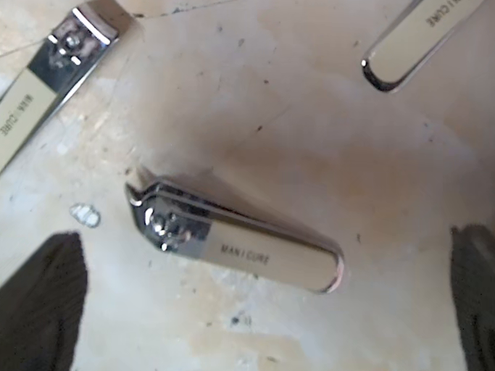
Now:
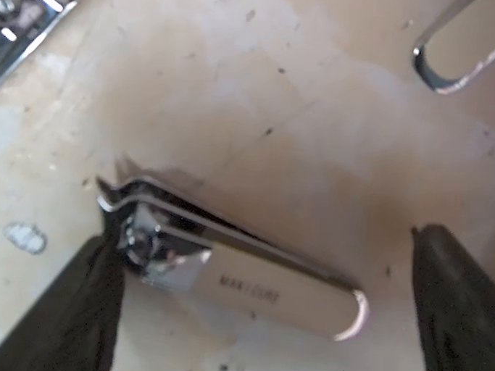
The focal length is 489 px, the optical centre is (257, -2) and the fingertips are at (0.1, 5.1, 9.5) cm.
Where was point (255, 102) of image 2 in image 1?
[248, 106]
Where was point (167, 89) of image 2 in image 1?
[184, 99]
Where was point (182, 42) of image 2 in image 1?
[194, 64]
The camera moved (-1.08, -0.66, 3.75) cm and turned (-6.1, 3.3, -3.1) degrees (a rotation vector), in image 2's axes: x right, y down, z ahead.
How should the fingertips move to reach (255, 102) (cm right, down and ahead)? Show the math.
In image 1: (248, 106)
Lens distortion: small
Corrected for the turn = (248, 106) rotated by (6.1, -3.3, 3.1) degrees = (216, 51)
Shift in y = 51 - 102 = -51 px
Pixels from centre = 51 - (-2) = 53 px
Depth = (focal length * move down - pixels from centre * move ahead) / shift = (489 * (-0.66) - 53 * 3.75) / (-51) = (-322.74 - 198.75) / (-51) = -521.49 / (-51) = 10.2 cm
Right of the camera ≈ 0.0 cm
Down from the camera ≈ 2.0 cm
From the fingertips = (right, down, depth) - fingertips = (0.0, 2.0, 10.2) - (0.1, 5.1, 9.5) = (-0.1, -3.1, 0.7) cm
Between the fingers? no
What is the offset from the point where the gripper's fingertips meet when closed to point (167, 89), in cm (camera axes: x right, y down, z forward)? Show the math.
In image 1: (184, 99)
Lens distortion: small, but non-square pixels can throw off triangulation
Estimated depth ≈ 9.5 cm
Right of the camera = (x - centre x) * depth / focal length = (167 - 257) * 9.5 / 489 = -1.7 cm
Down from the camera = (y - centre y) * depth / focal length = (89 - (-2)) * 9.5 / 489 = 1.8 cm
From the fingertips = (right, down, depth) - fingertips = (-1.7, 1.8, 9.5) - (0.1, 5.1, 9.5) = (-1.8, -3.3, 0.0) cm
Between the fingers? no
